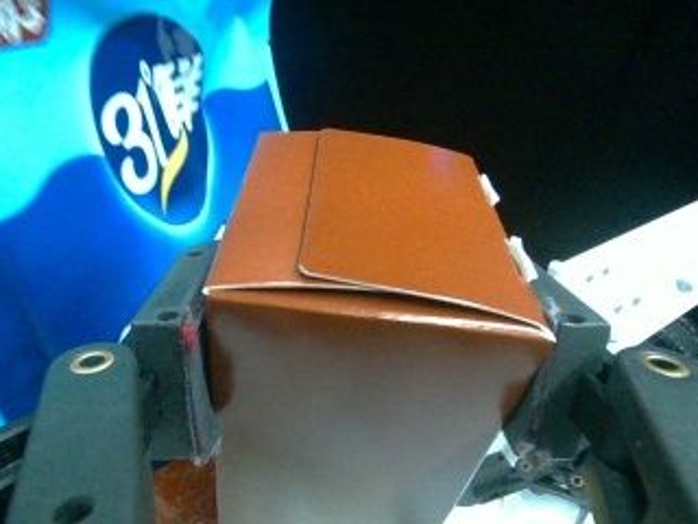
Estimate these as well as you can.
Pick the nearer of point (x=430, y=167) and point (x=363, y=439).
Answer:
Point (x=363, y=439)
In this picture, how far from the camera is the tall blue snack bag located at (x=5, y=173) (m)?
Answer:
Approx. 0.090 metres
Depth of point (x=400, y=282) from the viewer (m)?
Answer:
Approx. 0.077 metres
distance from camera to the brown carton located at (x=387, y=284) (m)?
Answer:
Approx. 0.076 metres
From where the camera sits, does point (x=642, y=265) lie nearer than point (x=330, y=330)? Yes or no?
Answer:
No
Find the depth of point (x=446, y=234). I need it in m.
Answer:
Approx. 0.092 metres
